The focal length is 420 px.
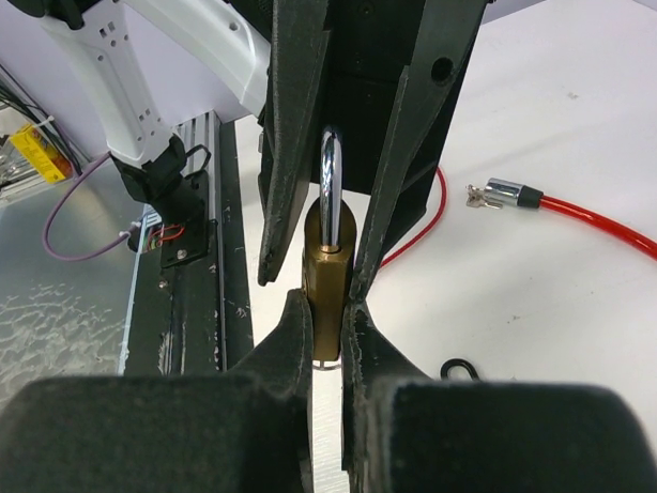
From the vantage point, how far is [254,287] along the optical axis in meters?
0.521

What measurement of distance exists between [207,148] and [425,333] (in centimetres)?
51.6

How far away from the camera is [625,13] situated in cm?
65.2

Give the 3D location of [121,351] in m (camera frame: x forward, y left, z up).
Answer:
(0.512, 0.253, -0.129)

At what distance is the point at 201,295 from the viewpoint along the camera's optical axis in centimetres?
53.5

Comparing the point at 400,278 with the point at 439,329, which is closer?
the point at 439,329

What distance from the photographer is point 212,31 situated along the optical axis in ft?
0.903

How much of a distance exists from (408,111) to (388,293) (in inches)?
13.23

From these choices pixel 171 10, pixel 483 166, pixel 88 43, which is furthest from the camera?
pixel 483 166

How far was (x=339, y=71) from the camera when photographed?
0.159 metres

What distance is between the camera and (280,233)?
0.421 feet

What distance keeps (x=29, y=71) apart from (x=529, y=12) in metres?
0.890

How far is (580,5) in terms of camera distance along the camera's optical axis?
703 mm

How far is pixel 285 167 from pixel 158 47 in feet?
2.508

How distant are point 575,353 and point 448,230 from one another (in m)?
0.184

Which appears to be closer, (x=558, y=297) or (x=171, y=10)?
(x=171, y=10)

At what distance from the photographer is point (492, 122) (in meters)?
0.581

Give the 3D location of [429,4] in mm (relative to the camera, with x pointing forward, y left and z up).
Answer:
(134, -33, 78)

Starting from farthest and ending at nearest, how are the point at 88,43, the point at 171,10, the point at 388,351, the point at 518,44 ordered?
the point at 518,44 → the point at 88,43 → the point at 171,10 → the point at 388,351

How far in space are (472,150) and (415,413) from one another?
1.892 ft

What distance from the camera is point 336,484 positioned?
0.076m

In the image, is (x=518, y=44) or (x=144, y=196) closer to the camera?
(x=144, y=196)

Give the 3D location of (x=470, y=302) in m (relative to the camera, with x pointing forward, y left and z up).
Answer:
(0.420, -0.143, -0.056)
